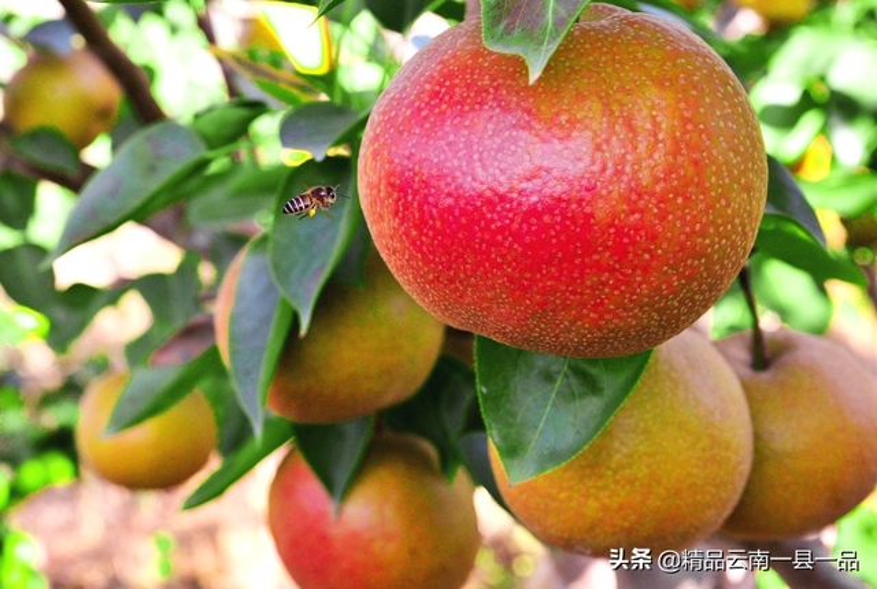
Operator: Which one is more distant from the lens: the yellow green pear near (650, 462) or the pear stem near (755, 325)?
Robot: The pear stem.
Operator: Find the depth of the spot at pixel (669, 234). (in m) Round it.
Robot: 0.25m.
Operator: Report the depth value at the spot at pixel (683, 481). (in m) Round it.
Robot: 0.33m.
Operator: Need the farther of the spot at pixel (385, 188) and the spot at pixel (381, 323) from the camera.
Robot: The spot at pixel (381, 323).
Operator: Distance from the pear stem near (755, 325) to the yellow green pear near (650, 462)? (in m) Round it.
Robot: 0.08m.
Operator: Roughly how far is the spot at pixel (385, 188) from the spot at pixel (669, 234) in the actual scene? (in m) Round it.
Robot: 0.06m.
